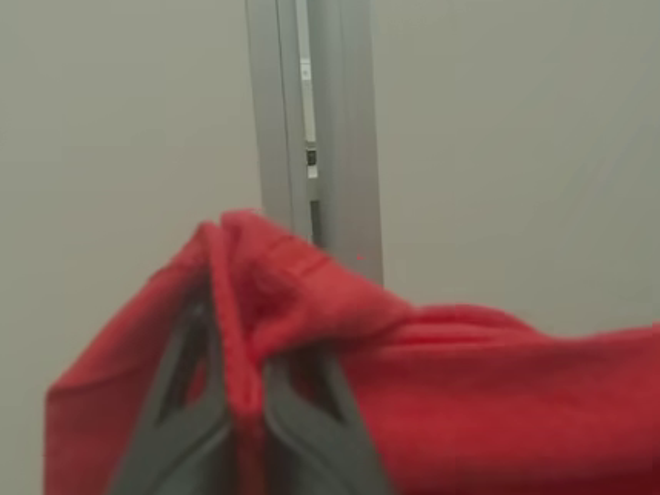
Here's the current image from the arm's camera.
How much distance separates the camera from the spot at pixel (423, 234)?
The spot at pixel (423, 234) sits about 0.504m away.
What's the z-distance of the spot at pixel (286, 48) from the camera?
0.454m or so.
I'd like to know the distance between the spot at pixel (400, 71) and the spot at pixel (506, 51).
Around 0.075m, point to point.
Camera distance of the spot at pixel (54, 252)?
It's roughly 0.419m from the lens.
